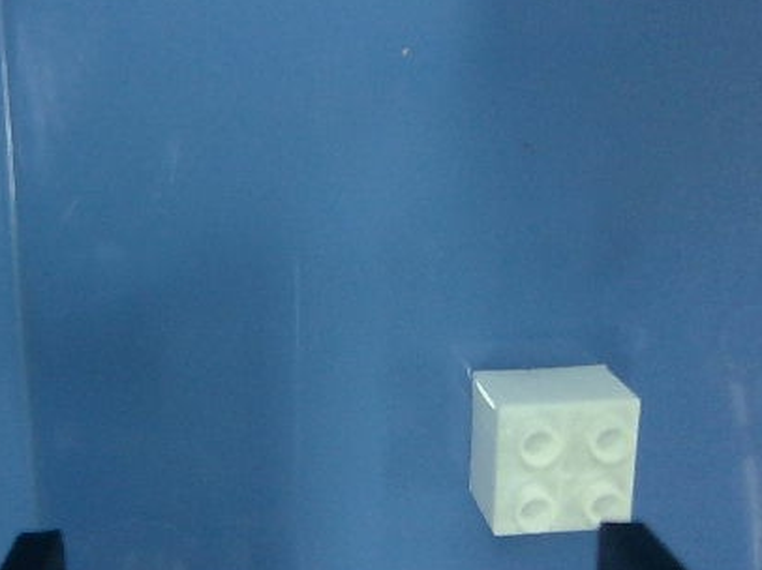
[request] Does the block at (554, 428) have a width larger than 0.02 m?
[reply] Yes.
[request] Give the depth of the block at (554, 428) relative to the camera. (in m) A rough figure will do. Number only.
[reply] 0.19
